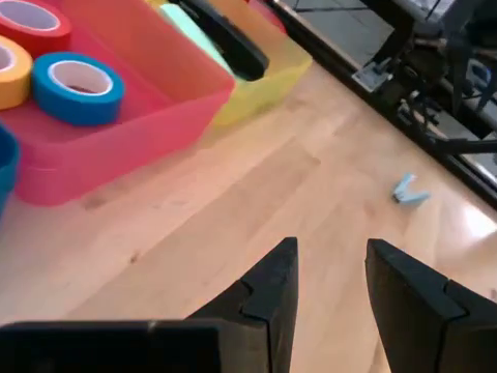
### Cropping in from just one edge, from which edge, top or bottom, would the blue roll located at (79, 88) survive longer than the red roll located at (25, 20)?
top

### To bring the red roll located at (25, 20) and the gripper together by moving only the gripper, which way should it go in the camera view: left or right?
left

